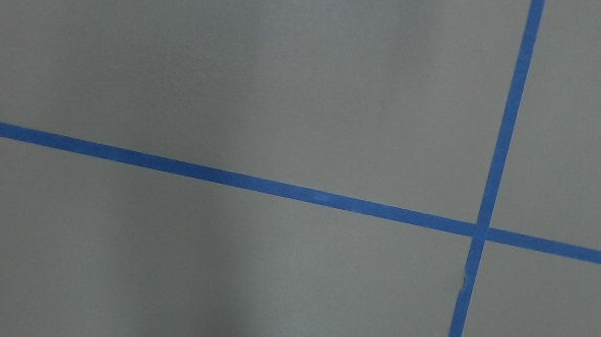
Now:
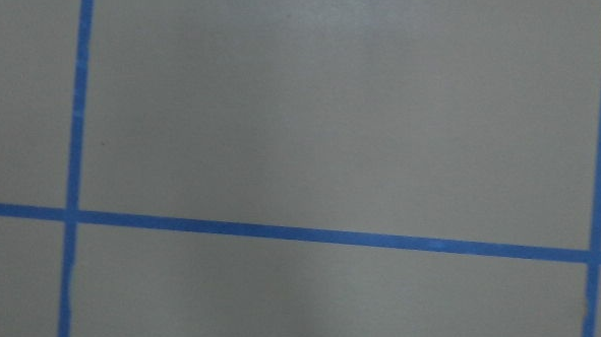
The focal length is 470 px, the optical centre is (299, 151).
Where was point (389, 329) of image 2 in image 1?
[260, 277]
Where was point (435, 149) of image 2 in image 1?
[336, 96]
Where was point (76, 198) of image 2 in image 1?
out of view
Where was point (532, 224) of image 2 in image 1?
[423, 190]
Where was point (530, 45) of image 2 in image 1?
[452, 1]
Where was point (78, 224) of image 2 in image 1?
out of view
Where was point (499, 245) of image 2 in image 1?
[387, 206]
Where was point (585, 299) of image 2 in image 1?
[464, 274]
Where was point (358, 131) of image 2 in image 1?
[257, 64]
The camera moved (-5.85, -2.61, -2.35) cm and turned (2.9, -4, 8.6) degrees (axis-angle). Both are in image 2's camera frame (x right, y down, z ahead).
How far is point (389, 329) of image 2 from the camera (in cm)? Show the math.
Same point in image 1: (260, 277)
Lens distortion: small
Corrected for the turn = (260, 277) rotated by (-2.9, 4, -8.6) degrees = (314, 305)
Parallax in x = 314 - 389 = -75 px
Pixels from centre = 314 - 299 = 15 px
Depth = (focal length * move right - pixels from centre * move ahead) / parallax = (470 * (-5.85) - 15 * (-2.35)) / (-75) = (-2749.5 - (-35.25)) / (-75) = -2714.25 / (-75) = 36.2 cm
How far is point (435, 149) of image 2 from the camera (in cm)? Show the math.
Same point in image 1: (336, 96)
Lens distortion: small
Corrected for the turn = (336, 96) rotated by (-2.9, 4, -8.6) degrees = (362, 112)
Parallax in x = 362 - 435 = -73 px
Pixels from centre = 362 - 299 = 63 px
Depth = (focal length * move right - pixels from centre * move ahead) / parallax = (470 * (-5.85) - 63 * (-2.35)) / (-73) = (-2749.5 - (-148.05)) / (-73) = -2601.45 / (-73) = 35.6 cm
